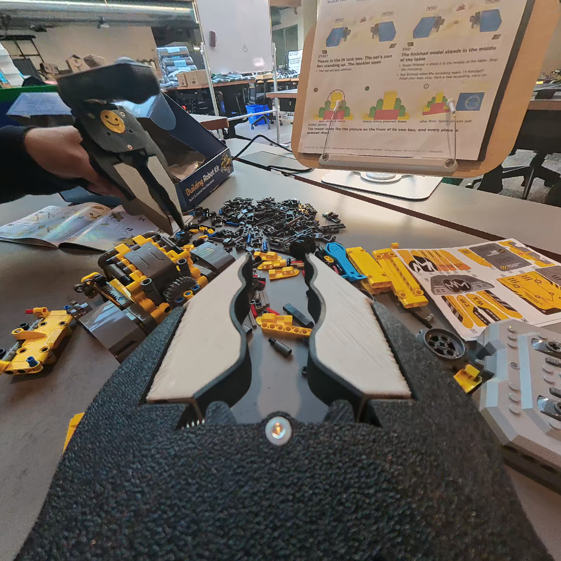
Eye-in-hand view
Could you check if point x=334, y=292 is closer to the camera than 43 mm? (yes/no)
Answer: No.
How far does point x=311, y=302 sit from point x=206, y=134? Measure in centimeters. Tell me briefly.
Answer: Measured in 3D, the distance from point x=206, y=134 to point x=311, y=302 is 52.5 cm.
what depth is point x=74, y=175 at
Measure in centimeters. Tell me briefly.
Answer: Seen from the camera, point x=74, y=175 lies at a depth of 30.1 cm.
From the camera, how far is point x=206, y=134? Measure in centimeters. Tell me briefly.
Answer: The distance between the lens and point x=206, y=134 is 49.4 cm.
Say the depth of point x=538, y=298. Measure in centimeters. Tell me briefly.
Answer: In this image, the depth of point x=538, y=298 is roughly 24.5 cm.
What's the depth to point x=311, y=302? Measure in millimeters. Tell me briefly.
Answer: The depth of point x=311, y=302 is 112 mm.
